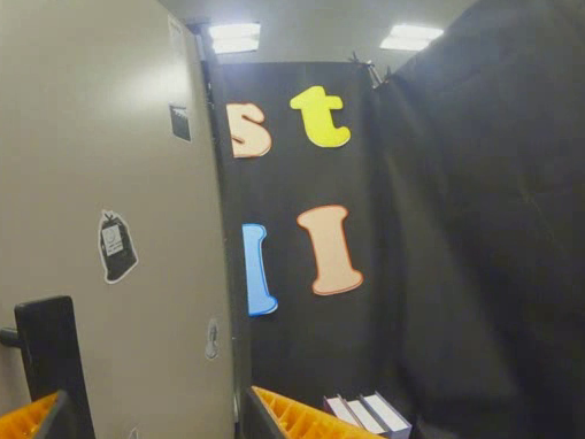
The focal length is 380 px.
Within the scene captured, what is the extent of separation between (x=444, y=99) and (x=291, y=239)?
75.5 cm

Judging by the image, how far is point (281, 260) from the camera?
1250 millimetres

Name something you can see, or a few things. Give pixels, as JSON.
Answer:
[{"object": "cabinet door", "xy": [75, 268]}, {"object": "dark cloth wall", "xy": [516, 245]}]

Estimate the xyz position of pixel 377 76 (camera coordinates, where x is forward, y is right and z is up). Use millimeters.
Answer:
(1502, 411, 684)

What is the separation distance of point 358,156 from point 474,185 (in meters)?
0.486

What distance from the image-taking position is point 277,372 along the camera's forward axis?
1.160 metres

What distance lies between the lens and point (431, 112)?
1185 millimetres

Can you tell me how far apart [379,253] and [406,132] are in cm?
49.8

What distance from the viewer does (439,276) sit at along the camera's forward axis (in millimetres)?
1163

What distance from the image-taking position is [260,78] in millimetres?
1416

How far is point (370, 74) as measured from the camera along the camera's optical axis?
151.0 centimetres

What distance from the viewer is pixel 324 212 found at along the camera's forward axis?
51.92 inches

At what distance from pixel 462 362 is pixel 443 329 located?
145 millimetres

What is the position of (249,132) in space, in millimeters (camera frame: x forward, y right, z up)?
(1342, -141, 361)

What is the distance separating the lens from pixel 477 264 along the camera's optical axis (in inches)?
41.22
